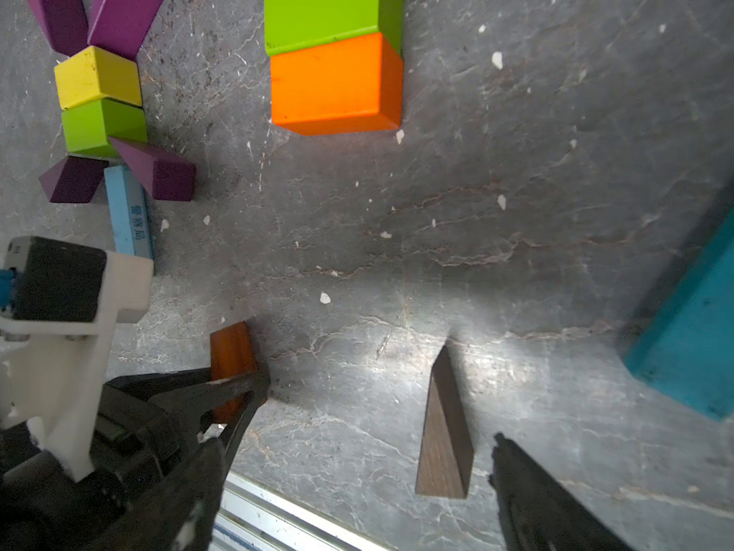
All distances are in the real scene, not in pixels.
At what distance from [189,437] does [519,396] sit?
16.7 cm

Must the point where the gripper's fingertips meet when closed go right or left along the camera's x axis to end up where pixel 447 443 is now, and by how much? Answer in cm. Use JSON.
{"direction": "right", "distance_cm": 3.7}

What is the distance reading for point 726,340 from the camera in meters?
0.106

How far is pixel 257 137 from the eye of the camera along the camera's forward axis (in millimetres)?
199

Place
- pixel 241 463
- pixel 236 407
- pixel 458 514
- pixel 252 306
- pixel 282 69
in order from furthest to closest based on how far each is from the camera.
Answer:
pixel 241 463 > pixel 252 306 > pixel 236 407 > pixel 458 514 > pixel 282 69

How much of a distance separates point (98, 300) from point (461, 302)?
167 mm

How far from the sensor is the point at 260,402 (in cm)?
21.7

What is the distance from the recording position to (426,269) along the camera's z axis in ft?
0.537

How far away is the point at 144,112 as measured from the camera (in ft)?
0.792

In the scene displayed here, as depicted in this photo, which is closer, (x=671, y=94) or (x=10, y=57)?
(x=671, y=94)

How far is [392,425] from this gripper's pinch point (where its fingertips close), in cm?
10.0

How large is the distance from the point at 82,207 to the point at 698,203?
1.483 ft

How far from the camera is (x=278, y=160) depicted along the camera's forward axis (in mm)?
194

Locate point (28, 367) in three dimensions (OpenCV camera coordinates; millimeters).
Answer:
(-143, 36, 128)

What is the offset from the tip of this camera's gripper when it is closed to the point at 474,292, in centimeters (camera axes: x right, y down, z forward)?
(5.4, -4.3, 6.0)

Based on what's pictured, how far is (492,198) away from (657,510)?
0.481 ft

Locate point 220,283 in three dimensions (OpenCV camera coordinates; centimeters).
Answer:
(-11.2, 0.6, 23.5)

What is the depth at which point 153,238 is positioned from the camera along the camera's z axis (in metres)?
0.261

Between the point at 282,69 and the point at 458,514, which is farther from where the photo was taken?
the point at 458,514

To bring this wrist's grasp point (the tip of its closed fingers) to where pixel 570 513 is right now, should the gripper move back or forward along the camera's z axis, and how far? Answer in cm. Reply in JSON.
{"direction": "back", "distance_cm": 3.1}

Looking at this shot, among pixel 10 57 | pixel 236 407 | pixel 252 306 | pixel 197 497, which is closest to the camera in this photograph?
pixel 197 497

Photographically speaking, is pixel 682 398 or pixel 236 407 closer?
pixel 682 398

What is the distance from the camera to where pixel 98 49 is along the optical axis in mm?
213

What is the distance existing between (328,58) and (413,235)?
0.086 m

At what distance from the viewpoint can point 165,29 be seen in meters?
0.218

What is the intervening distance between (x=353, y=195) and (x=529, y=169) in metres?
0.089

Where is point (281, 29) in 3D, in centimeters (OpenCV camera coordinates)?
(-4.0, -10.8, 14.5)
